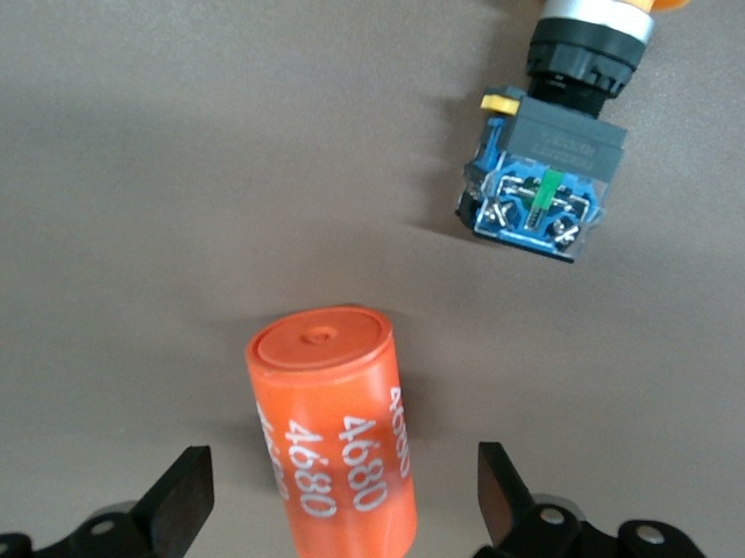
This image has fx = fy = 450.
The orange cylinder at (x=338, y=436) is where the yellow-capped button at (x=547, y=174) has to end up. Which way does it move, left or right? left
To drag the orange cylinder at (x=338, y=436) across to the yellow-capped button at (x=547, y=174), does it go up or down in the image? up
